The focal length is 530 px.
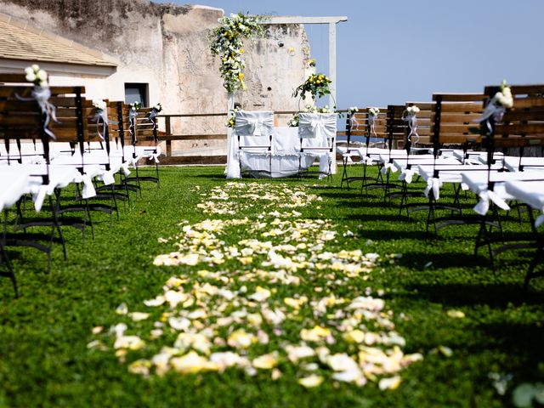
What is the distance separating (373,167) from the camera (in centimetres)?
1358

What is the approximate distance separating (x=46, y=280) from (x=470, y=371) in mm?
2617

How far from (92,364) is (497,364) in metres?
1.67

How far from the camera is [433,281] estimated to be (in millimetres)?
3377

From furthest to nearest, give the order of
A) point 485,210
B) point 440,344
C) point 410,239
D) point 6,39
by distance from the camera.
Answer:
point 6,39
point 410,239
point 485,210
point 440,344

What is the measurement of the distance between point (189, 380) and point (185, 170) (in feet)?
35.3

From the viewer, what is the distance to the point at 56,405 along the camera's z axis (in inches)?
74.8

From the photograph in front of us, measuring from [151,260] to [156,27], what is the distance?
45.9ft

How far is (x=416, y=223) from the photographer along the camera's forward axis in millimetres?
5449

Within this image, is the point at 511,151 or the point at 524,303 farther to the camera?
the point at 511,151

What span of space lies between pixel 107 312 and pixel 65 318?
0.69 ft

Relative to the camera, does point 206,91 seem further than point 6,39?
Yes

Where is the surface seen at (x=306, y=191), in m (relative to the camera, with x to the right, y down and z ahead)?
(0.53, -0.19, 8.23)

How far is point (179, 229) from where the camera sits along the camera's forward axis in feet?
16.6

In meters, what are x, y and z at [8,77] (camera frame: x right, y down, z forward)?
(-2.15, -1.03, 4.34)

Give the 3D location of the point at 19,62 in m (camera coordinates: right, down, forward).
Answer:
(-5.66, -3.17, 11.92)

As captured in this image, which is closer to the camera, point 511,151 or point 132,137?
point 132,137

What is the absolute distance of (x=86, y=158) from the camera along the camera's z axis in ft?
19.0

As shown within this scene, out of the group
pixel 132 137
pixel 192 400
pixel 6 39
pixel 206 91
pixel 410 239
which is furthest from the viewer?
pixel 206 91

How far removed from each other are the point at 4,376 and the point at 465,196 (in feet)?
22.0

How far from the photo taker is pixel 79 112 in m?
4.36

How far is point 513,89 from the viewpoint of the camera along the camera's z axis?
4141mm

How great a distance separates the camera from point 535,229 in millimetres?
3254
